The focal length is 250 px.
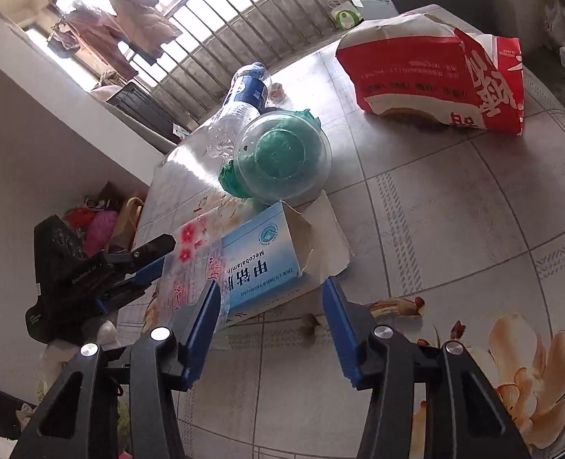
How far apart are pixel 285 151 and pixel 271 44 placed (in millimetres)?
2276

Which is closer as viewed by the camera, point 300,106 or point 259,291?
point 259,291

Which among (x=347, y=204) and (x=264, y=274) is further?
(x=347, y=204)

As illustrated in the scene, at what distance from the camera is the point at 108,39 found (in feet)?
3.566

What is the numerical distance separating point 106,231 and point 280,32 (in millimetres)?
2064

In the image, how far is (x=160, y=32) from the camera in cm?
114.6

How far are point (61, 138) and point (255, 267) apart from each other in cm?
135.3

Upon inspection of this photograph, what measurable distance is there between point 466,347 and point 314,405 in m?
0.099

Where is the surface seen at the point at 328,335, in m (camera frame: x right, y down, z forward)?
(0.031, 0.070, 0.155)

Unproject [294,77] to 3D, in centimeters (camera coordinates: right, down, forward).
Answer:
(2.3, -25.7, 37.2)

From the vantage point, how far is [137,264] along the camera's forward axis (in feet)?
0.655

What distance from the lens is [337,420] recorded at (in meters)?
0.120

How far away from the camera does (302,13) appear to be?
1571mm

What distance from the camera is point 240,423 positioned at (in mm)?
149

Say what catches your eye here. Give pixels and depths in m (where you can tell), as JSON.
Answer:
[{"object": "red-and-white tissue pack", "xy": [432, 74], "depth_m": 0.127}, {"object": "clear cup", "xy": [282, 153]}, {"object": "bag", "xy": [189, 268]}, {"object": "medicine box", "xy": [261, 260], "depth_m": 0.179}]

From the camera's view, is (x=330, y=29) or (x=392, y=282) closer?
(x=392, y=282)

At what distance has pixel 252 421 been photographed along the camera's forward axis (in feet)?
0.479

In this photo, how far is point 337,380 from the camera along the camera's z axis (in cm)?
13.5
